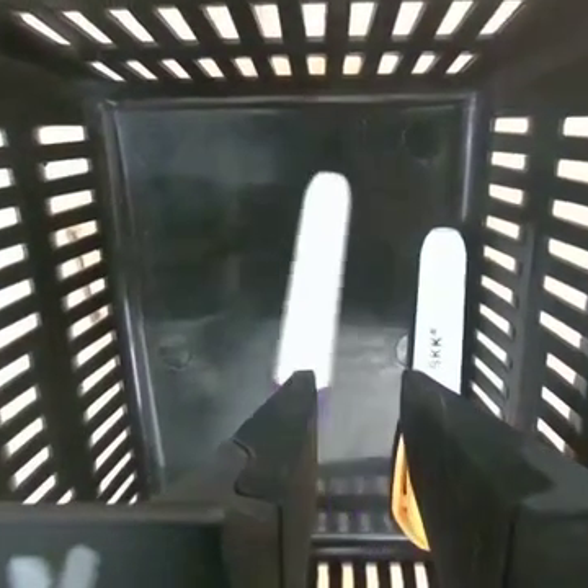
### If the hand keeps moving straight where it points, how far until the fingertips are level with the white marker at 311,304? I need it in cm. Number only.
2.7

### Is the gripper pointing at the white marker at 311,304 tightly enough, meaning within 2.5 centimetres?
Yes.

